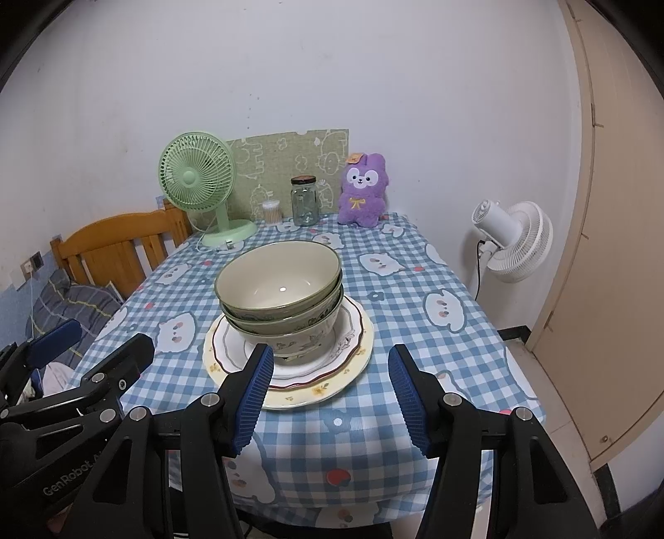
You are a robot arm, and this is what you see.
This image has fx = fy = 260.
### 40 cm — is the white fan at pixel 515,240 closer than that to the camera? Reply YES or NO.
NO.

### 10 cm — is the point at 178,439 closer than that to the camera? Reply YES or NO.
YES.

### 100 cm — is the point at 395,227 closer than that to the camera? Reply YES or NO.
YES.

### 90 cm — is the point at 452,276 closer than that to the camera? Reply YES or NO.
YES.

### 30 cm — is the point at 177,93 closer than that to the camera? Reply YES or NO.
NO.

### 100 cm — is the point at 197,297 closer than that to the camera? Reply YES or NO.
YES.

